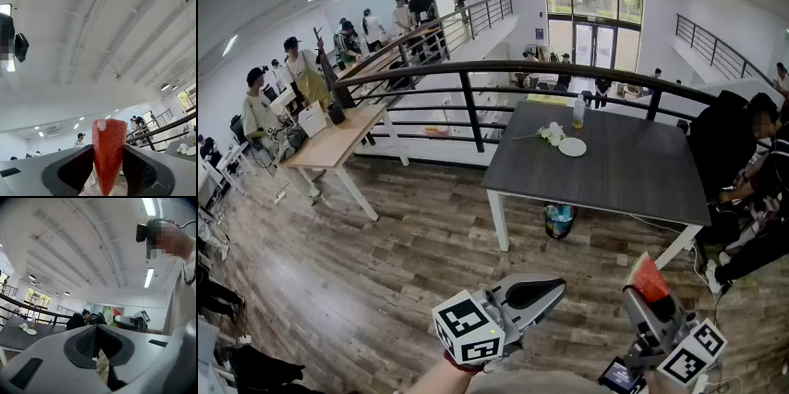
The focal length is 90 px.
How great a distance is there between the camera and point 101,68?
129.65 inches

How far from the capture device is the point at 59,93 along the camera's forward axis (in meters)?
2.80

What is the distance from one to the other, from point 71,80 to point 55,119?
1.39m

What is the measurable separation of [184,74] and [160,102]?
287.8cm

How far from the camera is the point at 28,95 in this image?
7.656 feet

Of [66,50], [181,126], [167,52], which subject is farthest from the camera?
[181,126]

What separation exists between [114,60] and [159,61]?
2619mm

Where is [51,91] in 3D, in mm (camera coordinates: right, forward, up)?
(-1516, 2712, 217)

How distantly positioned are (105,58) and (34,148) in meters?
7.36

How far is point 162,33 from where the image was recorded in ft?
8.13

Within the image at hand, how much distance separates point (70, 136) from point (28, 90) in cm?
530.8

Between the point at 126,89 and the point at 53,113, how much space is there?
372.3 centimetres

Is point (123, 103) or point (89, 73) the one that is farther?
point (123, 103)

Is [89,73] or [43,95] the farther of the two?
[89,73]

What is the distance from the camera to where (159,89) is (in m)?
6.39

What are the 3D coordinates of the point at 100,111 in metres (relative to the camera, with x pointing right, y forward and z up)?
(0.081, 3.184, -0.508)

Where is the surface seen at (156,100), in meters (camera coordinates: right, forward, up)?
(4.594, 5.954, -0.127)

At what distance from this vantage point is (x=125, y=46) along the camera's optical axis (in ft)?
9.20

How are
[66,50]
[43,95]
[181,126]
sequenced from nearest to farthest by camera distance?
[66,50]
[43,95]
[181,126]

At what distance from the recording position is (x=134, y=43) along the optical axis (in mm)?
2795

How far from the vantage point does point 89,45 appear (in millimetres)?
2351

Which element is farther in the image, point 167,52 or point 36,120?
point 167,52

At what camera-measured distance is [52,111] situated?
96.30 inches
